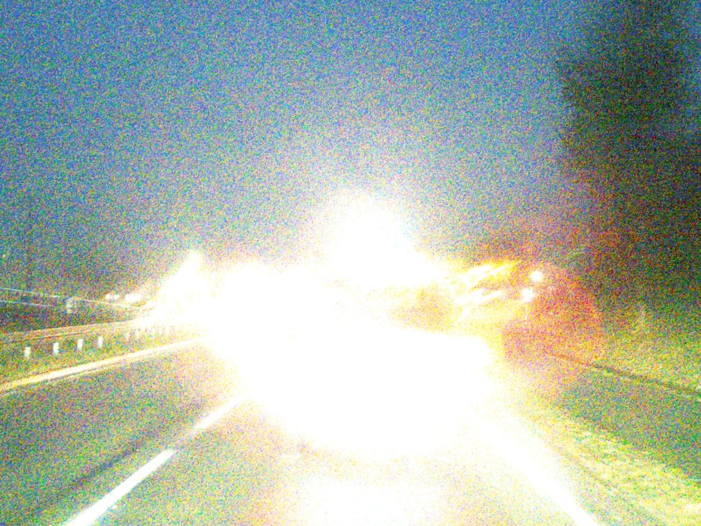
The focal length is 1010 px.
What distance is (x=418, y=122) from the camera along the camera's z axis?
24.1 ft

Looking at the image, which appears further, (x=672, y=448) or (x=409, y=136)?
(x=672, y=448)

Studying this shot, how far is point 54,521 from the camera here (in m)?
7.09

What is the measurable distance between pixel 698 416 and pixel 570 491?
500cm

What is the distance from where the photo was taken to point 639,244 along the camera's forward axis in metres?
29.0

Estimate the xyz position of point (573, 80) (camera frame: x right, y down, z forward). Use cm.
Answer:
(631, -493, 2859)

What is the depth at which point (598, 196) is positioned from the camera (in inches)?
1600

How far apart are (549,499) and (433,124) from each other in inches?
119

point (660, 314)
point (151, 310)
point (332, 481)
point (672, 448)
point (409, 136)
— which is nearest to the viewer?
point (409, 136)

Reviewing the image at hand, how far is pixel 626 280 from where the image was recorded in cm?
3232

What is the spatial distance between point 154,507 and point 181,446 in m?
2.88

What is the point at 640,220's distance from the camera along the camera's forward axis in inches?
1149

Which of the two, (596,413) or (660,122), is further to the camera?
(660,122)

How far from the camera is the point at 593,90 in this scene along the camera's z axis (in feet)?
93.3

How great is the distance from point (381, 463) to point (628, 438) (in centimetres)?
273

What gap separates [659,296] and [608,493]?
22307 mm

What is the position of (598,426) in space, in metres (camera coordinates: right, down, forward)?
(2.80, 1.77, 11.29)

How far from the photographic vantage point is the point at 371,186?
27.5ft

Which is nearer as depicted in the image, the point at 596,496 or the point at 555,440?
the point at 596,496

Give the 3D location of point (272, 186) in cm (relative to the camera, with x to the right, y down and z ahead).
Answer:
(-56, -52, 720)

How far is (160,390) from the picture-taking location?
1739 cm

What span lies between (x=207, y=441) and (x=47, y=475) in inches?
96.4

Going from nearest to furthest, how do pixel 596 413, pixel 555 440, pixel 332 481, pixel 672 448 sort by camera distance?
1. pixel 332 481
2. pixel 672 448
3. pixel 555 440
4. pixel 596 413
